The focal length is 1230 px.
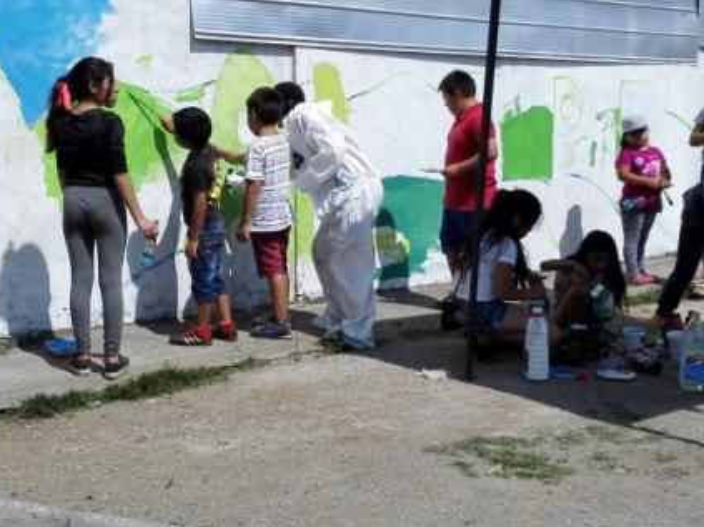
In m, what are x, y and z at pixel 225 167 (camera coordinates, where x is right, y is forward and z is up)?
(-0.86, 8.31, 0.65)

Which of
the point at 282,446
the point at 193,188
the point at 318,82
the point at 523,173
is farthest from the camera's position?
the point at 523,173

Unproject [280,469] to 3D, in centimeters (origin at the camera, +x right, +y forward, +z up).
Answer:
(-31, 534, -89)

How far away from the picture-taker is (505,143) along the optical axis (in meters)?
10.5

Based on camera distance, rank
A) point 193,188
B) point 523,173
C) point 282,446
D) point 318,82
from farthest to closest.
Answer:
1. point 523,173
2. point 318,82
3. point 193,188
4. point 282,446

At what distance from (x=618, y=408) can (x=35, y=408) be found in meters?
2.98

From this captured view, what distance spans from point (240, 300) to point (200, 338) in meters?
1.24

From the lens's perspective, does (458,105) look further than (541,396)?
Yes

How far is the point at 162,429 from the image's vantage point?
597cm

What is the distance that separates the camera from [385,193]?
966 cm

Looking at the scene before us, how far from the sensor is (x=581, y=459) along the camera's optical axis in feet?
17.9

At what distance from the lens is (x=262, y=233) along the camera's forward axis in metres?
7.80

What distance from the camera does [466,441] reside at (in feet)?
18.8

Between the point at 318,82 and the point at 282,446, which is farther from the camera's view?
the point at 318,82

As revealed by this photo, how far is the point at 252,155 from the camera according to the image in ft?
24.9

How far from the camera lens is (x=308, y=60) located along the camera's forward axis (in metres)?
8.93

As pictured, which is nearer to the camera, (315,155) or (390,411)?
(390,411)

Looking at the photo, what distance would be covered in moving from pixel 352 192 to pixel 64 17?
2098 mm

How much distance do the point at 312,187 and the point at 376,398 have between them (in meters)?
1.62

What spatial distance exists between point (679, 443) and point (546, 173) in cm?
541

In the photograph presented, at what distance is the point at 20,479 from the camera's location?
17.1 ft

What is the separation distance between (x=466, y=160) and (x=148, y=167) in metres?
2.10

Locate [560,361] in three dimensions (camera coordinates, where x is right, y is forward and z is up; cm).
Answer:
(124, 729, -58)
